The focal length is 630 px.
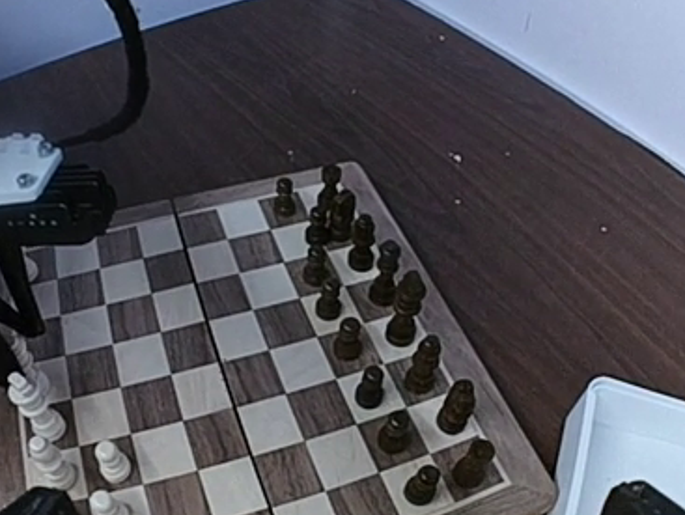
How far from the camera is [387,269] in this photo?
1.209 feet

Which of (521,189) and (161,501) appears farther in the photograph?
(521,189)

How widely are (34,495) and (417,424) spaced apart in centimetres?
27.1

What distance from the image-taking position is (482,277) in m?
0.444

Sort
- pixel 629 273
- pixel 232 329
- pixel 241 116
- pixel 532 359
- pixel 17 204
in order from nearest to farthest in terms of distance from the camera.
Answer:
pixel 17 204 < pixel 232 329 < pixel 532 359 < pixel 629 273 < pixel 241 116

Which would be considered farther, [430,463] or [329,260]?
[329,260]

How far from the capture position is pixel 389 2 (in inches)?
28.74

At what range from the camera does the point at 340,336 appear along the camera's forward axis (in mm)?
352

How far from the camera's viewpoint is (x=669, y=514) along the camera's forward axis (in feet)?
0.264

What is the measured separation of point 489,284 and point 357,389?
0.145 m

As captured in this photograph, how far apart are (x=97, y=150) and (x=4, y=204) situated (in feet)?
0.972

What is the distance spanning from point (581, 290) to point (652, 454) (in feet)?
0.447

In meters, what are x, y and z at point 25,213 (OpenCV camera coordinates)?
(-0.130, -0.016, 0.237)

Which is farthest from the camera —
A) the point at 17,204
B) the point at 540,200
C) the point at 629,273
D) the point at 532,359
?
the point at 540,200

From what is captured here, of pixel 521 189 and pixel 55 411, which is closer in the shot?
pixel 55 411

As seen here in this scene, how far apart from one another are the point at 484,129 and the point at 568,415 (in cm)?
29.2

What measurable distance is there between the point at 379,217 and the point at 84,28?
1.480ft

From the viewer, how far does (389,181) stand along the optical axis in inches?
19.88

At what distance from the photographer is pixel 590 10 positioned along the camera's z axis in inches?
22.57

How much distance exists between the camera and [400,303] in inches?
13.74

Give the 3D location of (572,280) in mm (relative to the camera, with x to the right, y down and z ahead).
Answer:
(169, 19, 447)

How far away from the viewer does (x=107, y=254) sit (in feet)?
1.315

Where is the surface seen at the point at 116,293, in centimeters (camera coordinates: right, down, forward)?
(-14.1, 2.5, 38.1)
